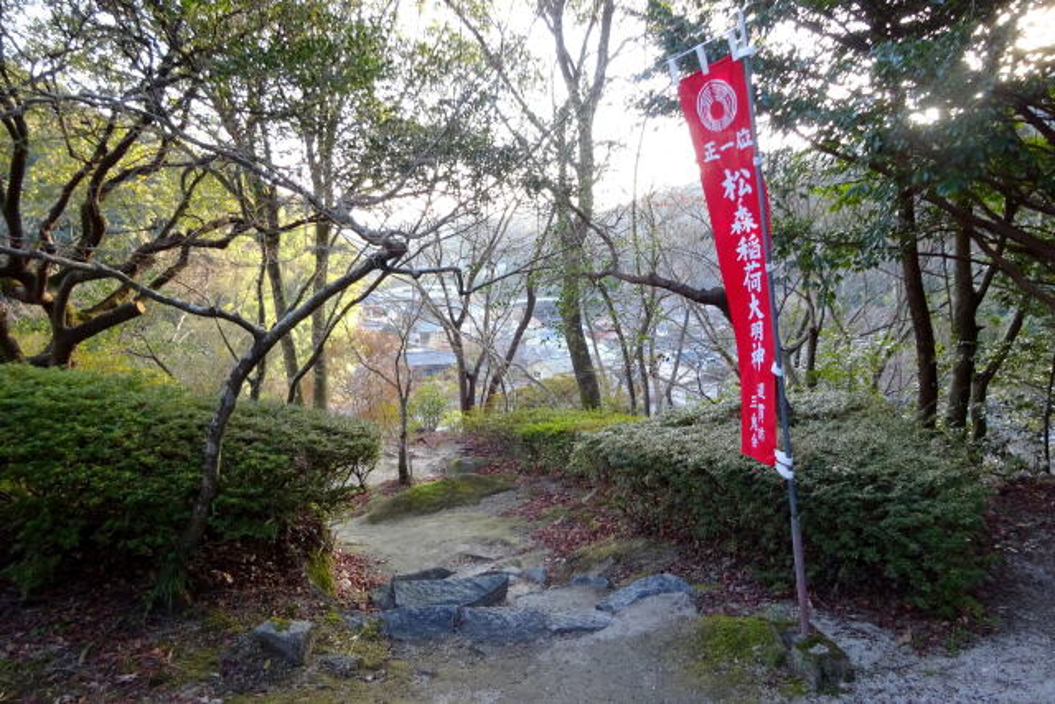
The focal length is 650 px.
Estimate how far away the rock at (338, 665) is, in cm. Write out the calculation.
Edges: (317, 662), (359, 667)
Actual size ≈ 23.4 cm
Apparent size = √((359 - 317)² + (667 - 662)²) = 42 px
Depth = focal length · actual size / apparent size = 650 · 23.4 / 42 = 362.1 cm
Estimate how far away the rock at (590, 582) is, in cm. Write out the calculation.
Edges: (570, 579), (610, 586)
Actual size ≈ 33.1 cm
Apparent size = √((610 - 570)² + (586 - 579)²) = 41 px
Depth = focal length · actual size / apparent size = 650 · 33.1 / 41 = 524.8 cm
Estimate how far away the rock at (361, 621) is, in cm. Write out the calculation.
Edges: (342, 618), (376, 621)
Actual size ≈ 22.0 cm
Apparent size = √((376 - 342)² + (621 - 618)²) = 34 px
Depth = focal length · actual size / apparent size = 650 · 22.0 / 34 = 420.6 cm
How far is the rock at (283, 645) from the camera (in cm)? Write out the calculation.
Edges: (251, 636), (314, 636)
Actual size ≈ 34.3 cm
Apparent size = 314 - 251 = 63 px
Depth = focal length · actual size / apparent size = 650 · 34.3 / 63 = 353.9 cm
